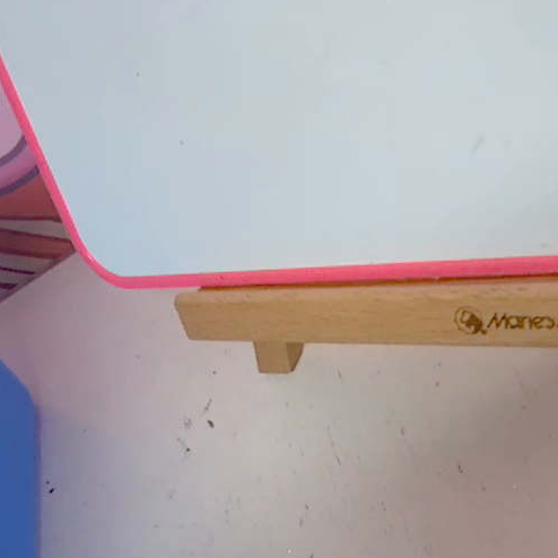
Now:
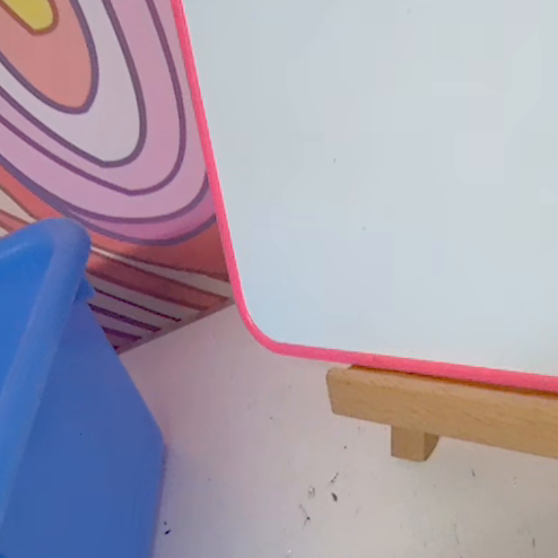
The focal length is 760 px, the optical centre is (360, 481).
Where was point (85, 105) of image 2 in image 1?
out of view
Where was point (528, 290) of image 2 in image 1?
[351, 181]
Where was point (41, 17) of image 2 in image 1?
out of view
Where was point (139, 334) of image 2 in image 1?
out of view
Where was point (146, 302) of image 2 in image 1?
out of view
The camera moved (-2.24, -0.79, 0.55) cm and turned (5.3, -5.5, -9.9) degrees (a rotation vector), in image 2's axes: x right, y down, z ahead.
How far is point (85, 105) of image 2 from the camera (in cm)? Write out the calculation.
Match in image 1: out of view, so can't triangulate
Depth ≈ 47.0 cm
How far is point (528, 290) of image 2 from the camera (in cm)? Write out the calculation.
Match in image 1: (351, 181)
Lens distortion: small, but non-square pixels can throw off triangulation
Depth ≈ 27.9 cm
